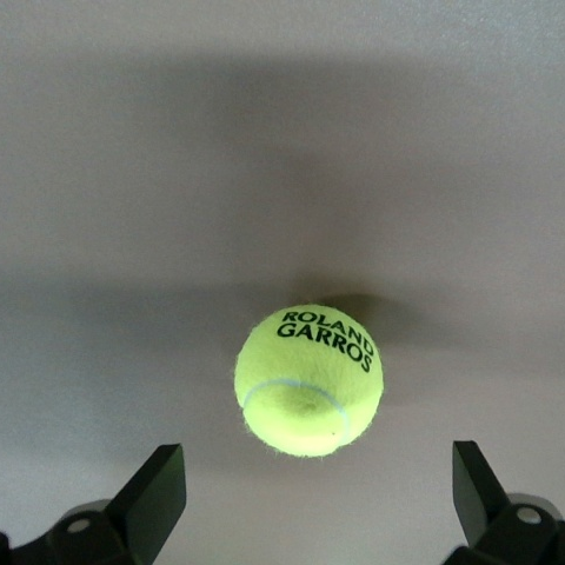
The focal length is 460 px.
Q1. Give your best guess for how wide the yellow tennis ball is. Answer in a sentence.
A1. The yellow tennis ball measures 6.4 centimeters across.

